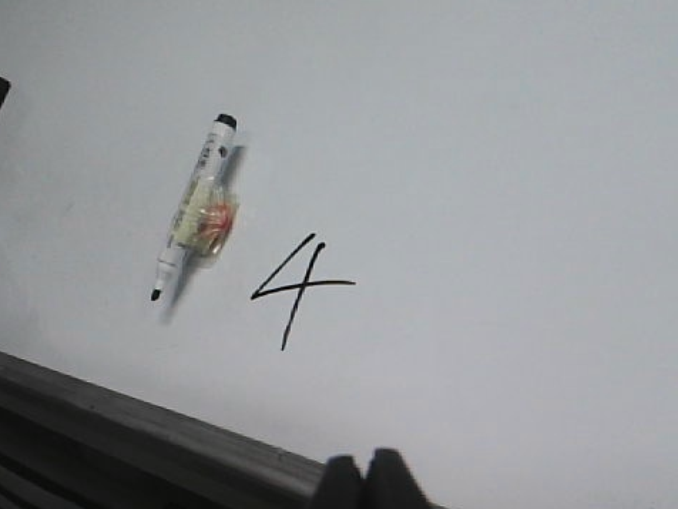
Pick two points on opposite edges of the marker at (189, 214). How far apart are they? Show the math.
Real size ≈ 12.9 cm
Opposite edges: (156, 300), (228, 116)
Size in the image = √((228 − 156)² + (300 − 116)²) = 198 px
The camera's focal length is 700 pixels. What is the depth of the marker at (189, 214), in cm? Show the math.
Distance = focal length × real size / size in the image = 700 × 12.9 / 198 = 45.6 cm
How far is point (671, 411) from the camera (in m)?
0.275
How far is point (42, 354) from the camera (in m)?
0.533
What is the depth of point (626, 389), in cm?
28.7
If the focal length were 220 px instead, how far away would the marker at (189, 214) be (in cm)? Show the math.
Distance = focal length × real size / size in the image = 220 × 12.9 / 198 = 14.3 cm
